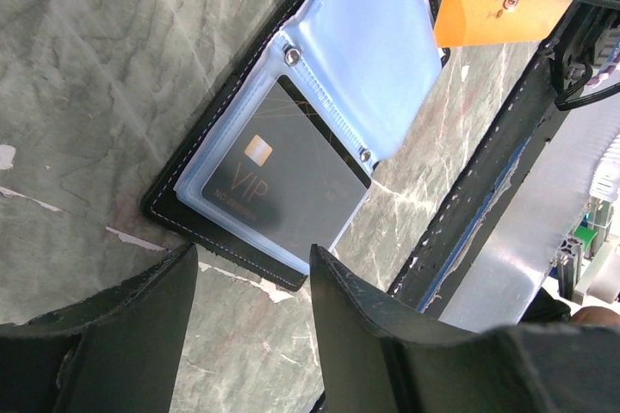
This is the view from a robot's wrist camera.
Counting pixel columns from the left edge, does the orange card at x=475, y=21 sit in a lower-numbered column than the black VIP card at x=288, y=182?
no
Going to the orange card at x=475, y=21 after the black VIP card at x=288, y=182, would the gripper head left or right?
right
